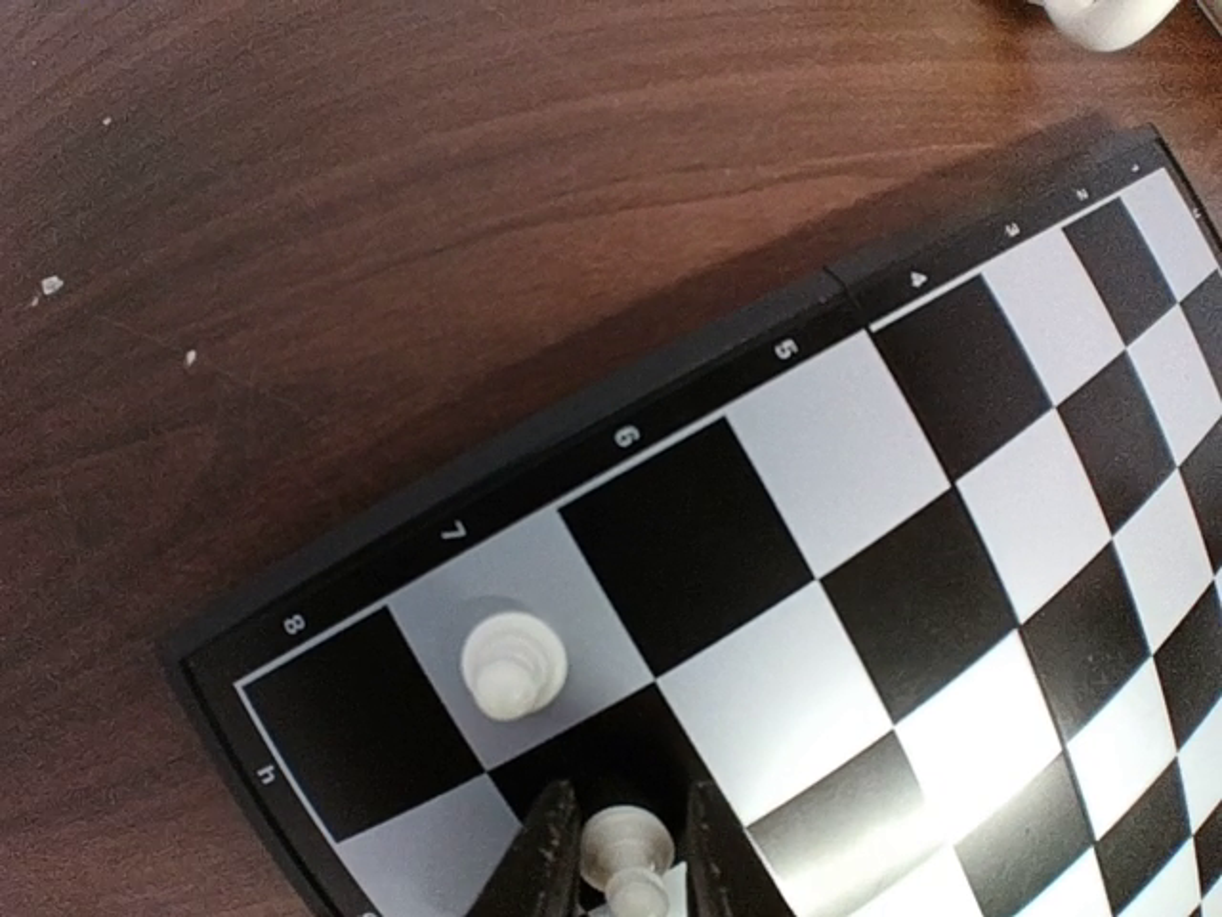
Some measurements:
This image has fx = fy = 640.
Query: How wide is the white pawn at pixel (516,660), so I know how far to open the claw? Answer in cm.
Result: 1.6 cm
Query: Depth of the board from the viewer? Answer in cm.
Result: 10.5 cm
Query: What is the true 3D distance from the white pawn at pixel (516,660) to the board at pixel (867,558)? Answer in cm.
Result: 6.1 cm
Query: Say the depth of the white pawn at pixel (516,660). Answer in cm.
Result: 9.3 cm
